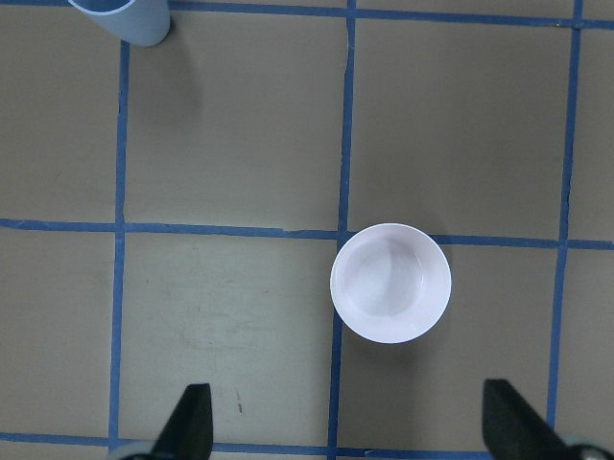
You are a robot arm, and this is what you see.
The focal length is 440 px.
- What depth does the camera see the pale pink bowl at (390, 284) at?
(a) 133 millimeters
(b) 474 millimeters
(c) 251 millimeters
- b
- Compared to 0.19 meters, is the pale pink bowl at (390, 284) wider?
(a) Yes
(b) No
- b
